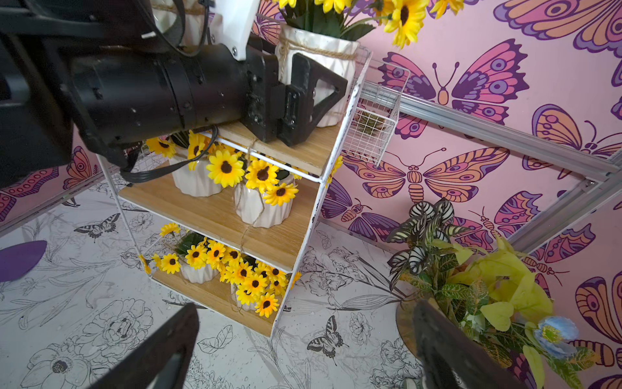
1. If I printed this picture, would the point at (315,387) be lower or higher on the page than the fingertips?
lower
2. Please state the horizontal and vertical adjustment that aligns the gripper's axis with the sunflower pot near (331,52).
2.1cm right / 10.4cm up
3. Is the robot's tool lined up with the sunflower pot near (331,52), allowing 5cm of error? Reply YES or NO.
NO
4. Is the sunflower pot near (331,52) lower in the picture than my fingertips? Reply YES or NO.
NO
